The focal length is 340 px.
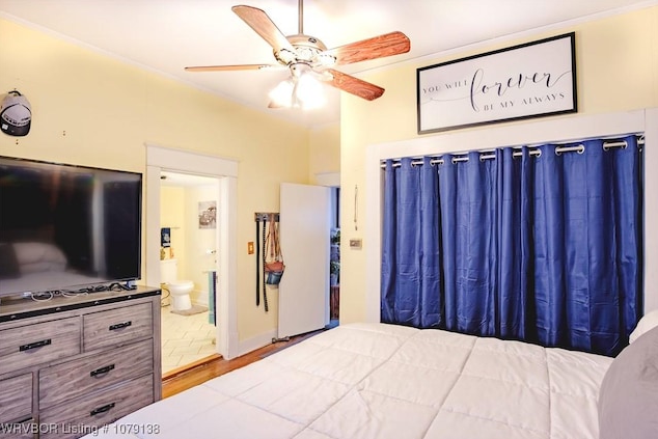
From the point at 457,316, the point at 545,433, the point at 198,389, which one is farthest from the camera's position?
the point at 457,316

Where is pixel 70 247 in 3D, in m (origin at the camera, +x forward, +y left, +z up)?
(2.18, 1.64, -0.18)

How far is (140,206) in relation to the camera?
101 inches

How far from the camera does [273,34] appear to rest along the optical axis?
158cm

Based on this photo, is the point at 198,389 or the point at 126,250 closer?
the point at 198,389

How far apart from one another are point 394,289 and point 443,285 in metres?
0.36

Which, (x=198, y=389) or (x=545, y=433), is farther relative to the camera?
(x=198, y=389)

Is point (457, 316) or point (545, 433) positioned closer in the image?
point (545, 433)

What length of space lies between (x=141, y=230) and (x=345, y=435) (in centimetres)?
229

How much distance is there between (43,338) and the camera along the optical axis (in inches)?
73.2

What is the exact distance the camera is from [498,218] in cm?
230

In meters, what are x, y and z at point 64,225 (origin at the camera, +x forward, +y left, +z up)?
(2.17, 1.66, -0.04)

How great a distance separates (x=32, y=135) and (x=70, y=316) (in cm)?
118

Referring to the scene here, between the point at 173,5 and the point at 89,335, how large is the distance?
1986 mm

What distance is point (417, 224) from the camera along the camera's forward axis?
8.51 feet

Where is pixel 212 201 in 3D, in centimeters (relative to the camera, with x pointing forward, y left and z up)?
(562, 190, 29)

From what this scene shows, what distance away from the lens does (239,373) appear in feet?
4.98

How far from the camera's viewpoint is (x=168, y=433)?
3.54 feet

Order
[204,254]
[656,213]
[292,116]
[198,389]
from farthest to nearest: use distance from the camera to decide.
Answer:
[204,254] > [292,116] > [656,213] > [198,389]

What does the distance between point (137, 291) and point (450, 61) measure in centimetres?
271

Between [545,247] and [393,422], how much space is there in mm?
1603

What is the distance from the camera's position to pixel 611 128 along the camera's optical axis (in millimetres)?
1968

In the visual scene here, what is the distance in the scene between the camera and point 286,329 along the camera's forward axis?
13.2 ft
